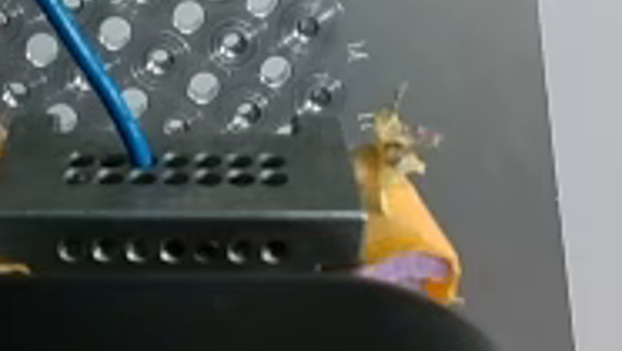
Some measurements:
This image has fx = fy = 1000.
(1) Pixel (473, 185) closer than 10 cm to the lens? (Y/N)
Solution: N
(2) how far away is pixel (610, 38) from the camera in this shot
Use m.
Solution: About 0.292 m.
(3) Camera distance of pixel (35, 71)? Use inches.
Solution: 10.2 in from the camera.
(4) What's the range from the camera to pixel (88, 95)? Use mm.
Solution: I'd say 263 mm.
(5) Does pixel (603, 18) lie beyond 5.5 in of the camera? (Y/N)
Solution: Y
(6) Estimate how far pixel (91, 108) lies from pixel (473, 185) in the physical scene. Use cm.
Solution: I get 11.0 cm.
